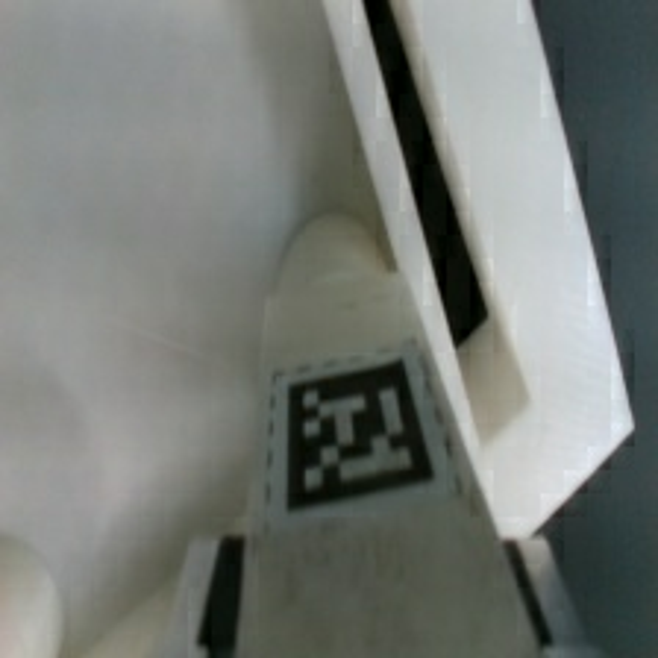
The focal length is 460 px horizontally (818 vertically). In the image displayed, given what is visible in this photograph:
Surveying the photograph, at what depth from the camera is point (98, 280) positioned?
116mm

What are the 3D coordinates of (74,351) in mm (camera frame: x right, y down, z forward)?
(-66, 4, 119)

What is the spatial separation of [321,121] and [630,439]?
11.4 centimetres

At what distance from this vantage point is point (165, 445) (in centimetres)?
12.5

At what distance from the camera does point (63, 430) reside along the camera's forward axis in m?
0.122

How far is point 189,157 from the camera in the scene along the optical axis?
117mm

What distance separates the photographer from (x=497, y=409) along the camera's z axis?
112 mm

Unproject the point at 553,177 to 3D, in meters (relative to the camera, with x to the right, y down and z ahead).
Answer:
(0.047, -0.017, 0.099)

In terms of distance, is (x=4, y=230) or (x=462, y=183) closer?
(x=462, y=183)

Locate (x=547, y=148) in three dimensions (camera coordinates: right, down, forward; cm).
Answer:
(4.5, -2.1, 9.8)

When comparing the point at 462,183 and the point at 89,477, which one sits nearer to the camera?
the point at 462,183

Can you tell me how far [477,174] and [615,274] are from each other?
0.213 ft

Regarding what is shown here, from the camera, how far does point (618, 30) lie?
0.398 feet

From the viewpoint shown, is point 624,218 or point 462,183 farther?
point 624,218

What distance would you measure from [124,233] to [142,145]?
0.043ft

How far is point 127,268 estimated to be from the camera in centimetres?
11.6

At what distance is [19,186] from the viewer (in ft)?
0.385

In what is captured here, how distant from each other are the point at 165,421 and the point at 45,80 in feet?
0.181

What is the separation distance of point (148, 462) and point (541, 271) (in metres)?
0.102

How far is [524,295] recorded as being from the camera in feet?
0.344

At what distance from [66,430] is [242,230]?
0.055m
